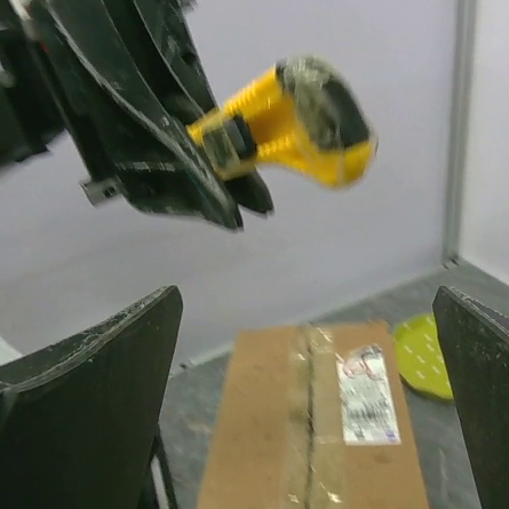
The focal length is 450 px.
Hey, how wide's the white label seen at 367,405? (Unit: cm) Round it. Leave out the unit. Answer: 5
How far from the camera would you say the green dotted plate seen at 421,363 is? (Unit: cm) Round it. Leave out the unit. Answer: 73
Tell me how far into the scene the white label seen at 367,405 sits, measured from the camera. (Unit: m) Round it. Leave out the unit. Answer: 0.44
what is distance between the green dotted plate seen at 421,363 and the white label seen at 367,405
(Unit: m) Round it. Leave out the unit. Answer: 0.31
